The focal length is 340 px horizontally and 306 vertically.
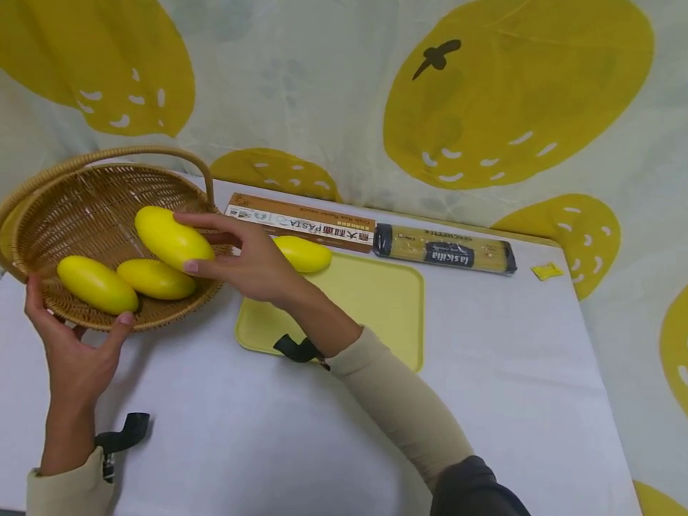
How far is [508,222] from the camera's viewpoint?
722 millimetres

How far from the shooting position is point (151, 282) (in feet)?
1.58

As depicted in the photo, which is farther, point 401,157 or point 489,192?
point 489,192

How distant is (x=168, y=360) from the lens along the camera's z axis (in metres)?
0.49

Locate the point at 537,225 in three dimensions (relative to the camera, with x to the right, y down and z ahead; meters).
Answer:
(0.393, -0.074, 0.727)

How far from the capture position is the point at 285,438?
443 mm

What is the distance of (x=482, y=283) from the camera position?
25.62 inches

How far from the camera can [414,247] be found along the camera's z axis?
2.098 feet

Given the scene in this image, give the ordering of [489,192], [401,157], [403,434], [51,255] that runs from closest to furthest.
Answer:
[403,434], [51,255], [401,157], [489,192]

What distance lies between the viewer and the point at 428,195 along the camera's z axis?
671 millimetres

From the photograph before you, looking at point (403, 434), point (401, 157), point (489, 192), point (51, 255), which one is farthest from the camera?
point (489, 192)

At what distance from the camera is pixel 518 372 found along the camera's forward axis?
581 millimetres

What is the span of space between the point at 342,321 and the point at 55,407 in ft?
1.09

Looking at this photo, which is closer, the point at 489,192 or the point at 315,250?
the point at 315,250

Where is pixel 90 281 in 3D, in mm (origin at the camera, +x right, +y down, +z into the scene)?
(-346, 35, 428)

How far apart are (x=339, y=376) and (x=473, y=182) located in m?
0.46

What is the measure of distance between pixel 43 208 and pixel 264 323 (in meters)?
0.37

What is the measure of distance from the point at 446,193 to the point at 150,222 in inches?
20.29

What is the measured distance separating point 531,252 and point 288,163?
1.725 feet

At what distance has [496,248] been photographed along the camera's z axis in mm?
677

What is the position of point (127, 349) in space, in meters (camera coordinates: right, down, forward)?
(-0.331, 0.155, 0.485)

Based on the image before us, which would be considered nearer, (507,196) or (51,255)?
(51,255)

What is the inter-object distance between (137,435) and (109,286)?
0.713 ft
